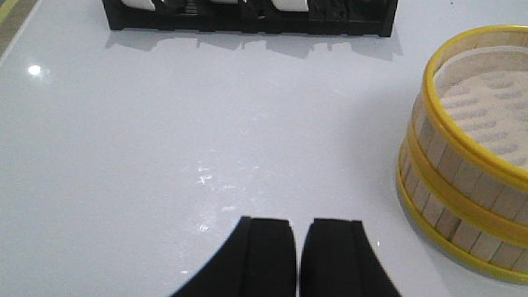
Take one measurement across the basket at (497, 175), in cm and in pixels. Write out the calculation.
Actual size ≈ 24.3 cm
Edge pixels: (497, 26), (497, 276)
Size in pixels = 276 - 26 = 250 px
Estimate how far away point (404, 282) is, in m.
0.408
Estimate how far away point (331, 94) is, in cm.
57.7
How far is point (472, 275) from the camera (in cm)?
41.5
